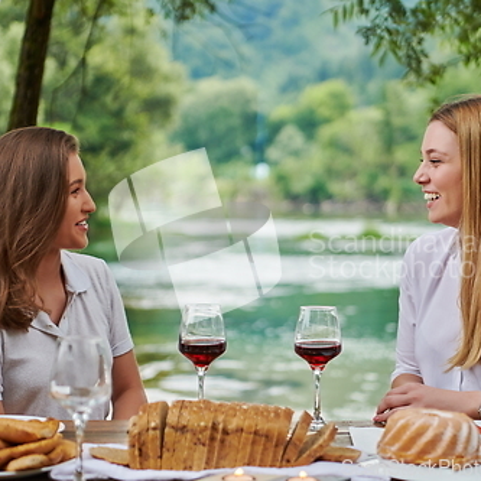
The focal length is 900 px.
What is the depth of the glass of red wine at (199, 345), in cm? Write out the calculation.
Opposite edges: (202, 303), (202, 399)
True span ≈ 19.2 cm
Apparent span = 399 - 303 = 96 px
Distance = focal length · true span / apparent span = 900 · 19.2 / 96 = 180.0 cm
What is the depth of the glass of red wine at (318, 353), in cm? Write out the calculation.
Opposite edges: (317, 306), (317, 430)
True span ≈ 25.0 cm
Apparent span = 430 - 306 = 124 px
Distance = focal length · true span / apparent span = 900 · 25.0 / 124 = 181.5 cm
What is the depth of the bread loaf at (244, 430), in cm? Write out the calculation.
Opposite edges: (128, 435), (335, 435)
True span ≈ 34.0 cm
Apparent span = 335 - 128 = 207 px
Distance = focal length · true span / apparent span = 900 · 34.0 / 207 = 147.8 cm
